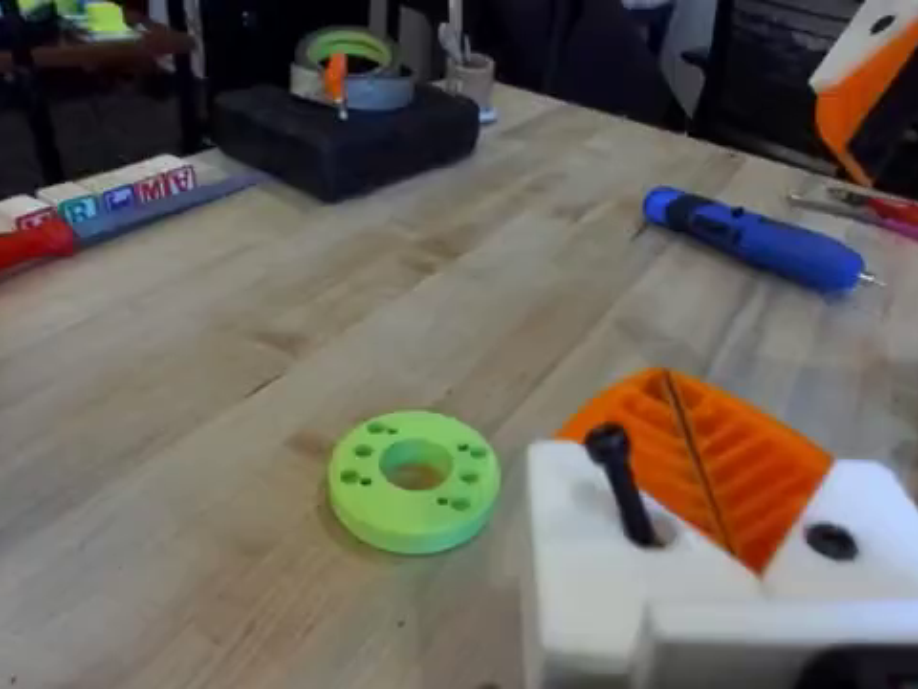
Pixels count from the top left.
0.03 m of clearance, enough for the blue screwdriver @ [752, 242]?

No.

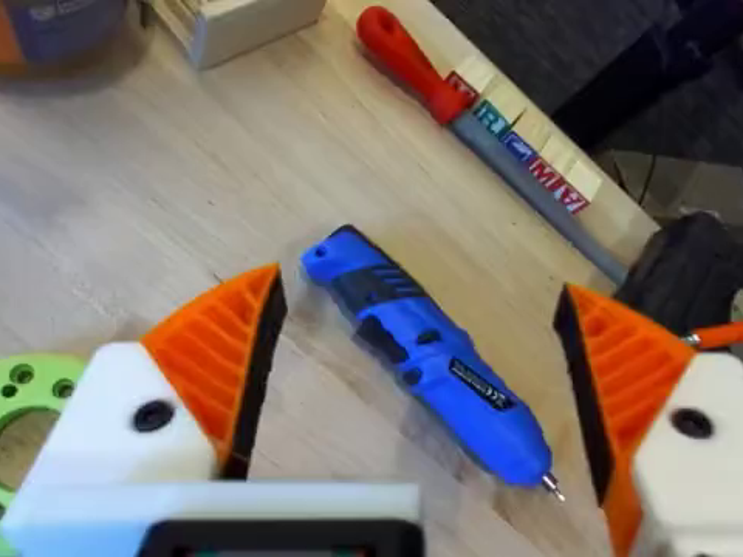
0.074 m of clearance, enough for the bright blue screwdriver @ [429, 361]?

Yes.

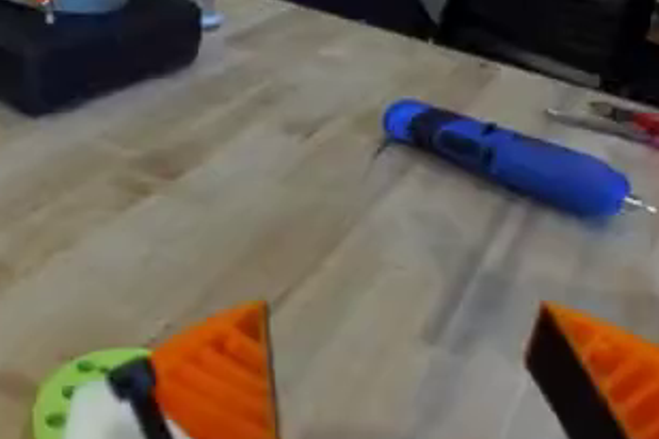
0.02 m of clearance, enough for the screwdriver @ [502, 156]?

No.

